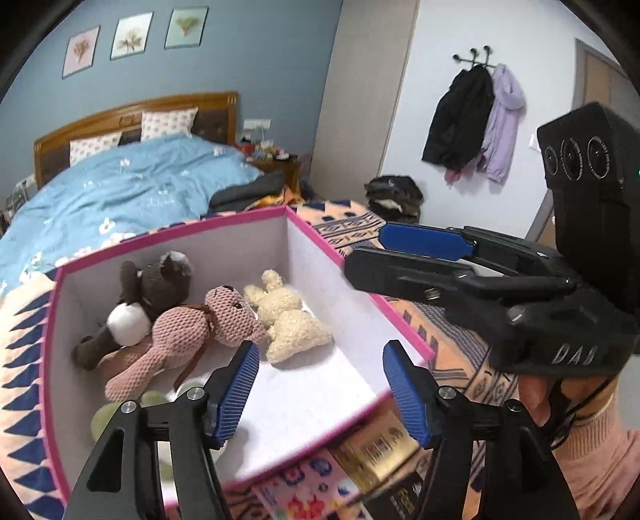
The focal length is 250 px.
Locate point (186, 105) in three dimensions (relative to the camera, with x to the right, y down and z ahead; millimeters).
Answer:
(-990, -1295, 1253)

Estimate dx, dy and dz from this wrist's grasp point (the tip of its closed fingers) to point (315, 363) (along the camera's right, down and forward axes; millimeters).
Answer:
(-7, 54, 131)

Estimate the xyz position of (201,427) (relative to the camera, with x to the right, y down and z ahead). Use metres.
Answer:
(-0.038, 0.045, 0.061)

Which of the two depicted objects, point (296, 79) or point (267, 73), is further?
point (296, 79)

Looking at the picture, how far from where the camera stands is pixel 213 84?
130.3 centimetres

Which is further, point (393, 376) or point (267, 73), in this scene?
point (267, 73)

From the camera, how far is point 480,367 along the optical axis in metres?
0.290

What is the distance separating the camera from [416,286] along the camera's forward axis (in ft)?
0.280

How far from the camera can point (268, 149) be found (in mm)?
1859

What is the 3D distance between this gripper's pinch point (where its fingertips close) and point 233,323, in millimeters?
126

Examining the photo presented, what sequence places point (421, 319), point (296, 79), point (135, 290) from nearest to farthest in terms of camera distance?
1. point (135, 290)
2. point (421, 319)
3. point (296, 79)

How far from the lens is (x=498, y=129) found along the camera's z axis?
836 mm

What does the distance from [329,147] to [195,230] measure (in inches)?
84.47

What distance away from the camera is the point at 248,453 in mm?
174

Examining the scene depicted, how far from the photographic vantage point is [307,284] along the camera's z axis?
30.7 centimetres

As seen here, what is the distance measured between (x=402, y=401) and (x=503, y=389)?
0.308m

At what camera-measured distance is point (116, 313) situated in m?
0.173

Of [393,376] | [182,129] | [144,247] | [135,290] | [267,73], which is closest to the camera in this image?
[393,376]

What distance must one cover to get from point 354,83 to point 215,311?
2.136 meters

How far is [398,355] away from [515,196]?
1.425 meters

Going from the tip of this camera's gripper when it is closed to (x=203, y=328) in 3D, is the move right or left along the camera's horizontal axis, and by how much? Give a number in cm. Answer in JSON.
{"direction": "left", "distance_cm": 10.9}

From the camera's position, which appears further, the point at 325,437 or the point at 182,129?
the point at 182,129

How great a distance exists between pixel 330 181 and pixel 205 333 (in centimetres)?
220.3

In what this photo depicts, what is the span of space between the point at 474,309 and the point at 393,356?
0.046 meters

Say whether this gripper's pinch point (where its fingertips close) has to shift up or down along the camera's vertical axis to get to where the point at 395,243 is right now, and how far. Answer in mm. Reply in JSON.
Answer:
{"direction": "up", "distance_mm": 58}

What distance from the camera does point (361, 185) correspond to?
6.200 ft

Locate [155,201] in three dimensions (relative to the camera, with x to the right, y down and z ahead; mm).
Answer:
(-566, -277, 667)
